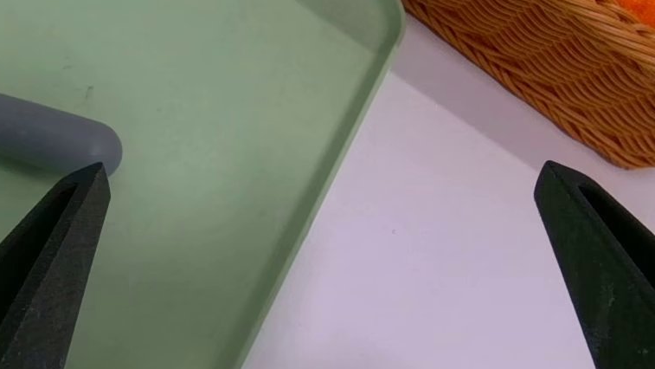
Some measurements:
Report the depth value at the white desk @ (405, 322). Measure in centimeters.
25.5 centimeters
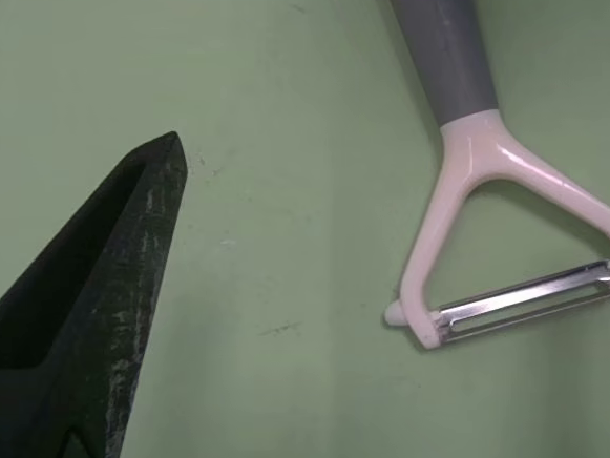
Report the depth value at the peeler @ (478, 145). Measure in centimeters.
17.7 centimeters
